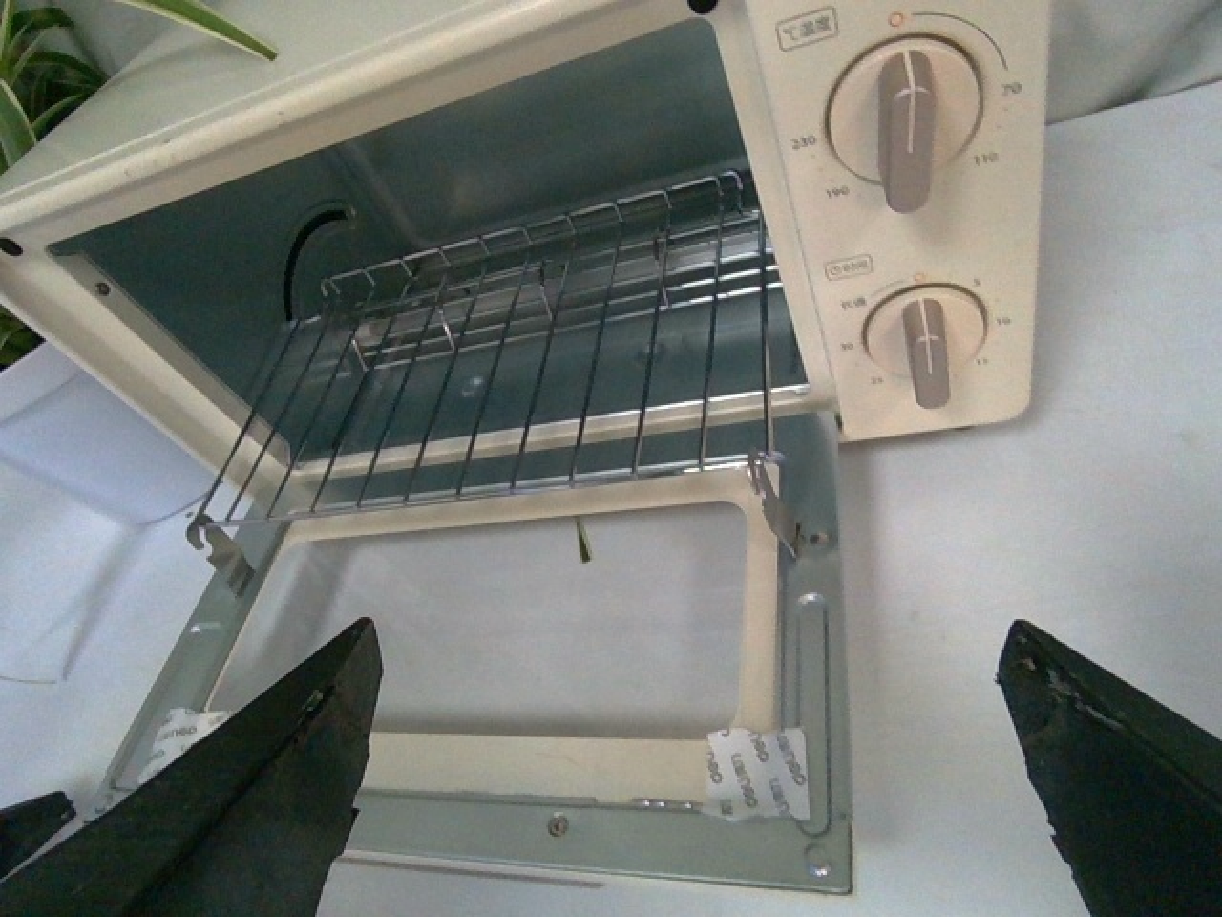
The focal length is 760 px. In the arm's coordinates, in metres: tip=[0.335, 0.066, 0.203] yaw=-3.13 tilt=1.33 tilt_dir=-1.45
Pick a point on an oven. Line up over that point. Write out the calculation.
Oven: pixel (396, 323)
Where the gripper would land: (840, 899)
Gap right in the picture ≈ -0.184 m
Gap up in the picture ≈ 0.307 m
Picture right, in the arm's axes = (cos(yaw), sin(yaw)) = (cos(-3.13), sin(-3.13)) = (-1.000, -0.012)
Picture up, in the arm's axes = (-sin(yaw), cos(yaw)) = (0.012, -1.000)
Move = gap right × picture right + gap up × picture up = -0.184 × (-1.000, -0.012) + 0.307 × (0.012, -1.000) = (0.188, -0.305) m
Target = tip + move = (0.335, 0.066) + (0.188, -0.305) = (0.523, -0.239) m
Length of the move = √(0.188² + (-0.305)²) = 0.358 m
Lined up already (within 0.02 m)? 0.358 ≥ 0.02, so no
